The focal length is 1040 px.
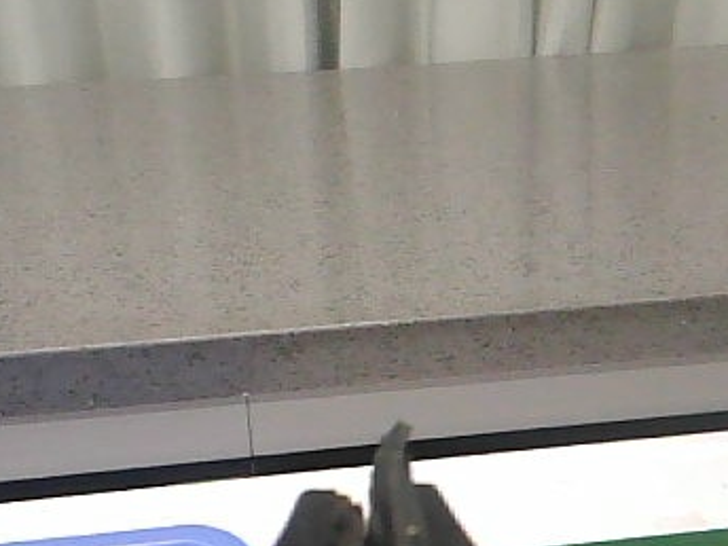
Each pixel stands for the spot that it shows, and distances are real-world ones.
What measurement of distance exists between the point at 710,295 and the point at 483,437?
0.15 metres

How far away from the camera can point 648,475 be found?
591 millimetres

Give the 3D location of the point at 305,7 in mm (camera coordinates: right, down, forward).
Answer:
(-62, -281, 1115)

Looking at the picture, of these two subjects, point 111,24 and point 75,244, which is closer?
point 75,244

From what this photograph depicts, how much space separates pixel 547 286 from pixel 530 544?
14.9 cm

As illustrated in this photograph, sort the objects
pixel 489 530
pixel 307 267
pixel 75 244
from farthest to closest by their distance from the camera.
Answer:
pixel 75 244 > pixel 307 267 > pixel 489 530

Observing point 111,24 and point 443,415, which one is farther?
point 111,24

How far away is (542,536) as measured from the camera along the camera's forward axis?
0.55m

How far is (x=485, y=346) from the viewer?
0.58m

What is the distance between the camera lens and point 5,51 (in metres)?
1.11

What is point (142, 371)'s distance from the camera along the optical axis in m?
0.57

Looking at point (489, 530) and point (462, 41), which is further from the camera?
point (462, 41)

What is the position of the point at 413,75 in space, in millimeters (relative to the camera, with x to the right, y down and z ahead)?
(52, -208, 1102)

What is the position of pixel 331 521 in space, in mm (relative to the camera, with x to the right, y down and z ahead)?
(-3, 25, 104)

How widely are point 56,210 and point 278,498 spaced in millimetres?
302

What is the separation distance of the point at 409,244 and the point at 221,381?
16.6cm

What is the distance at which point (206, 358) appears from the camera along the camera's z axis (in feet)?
1.87

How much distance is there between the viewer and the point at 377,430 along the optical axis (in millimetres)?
604

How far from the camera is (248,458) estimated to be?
0.61m

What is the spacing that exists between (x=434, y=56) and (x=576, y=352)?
2.076 feet

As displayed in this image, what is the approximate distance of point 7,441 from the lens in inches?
22.85

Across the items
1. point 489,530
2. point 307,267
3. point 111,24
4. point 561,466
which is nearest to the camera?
point 489,530

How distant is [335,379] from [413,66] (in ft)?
2.08
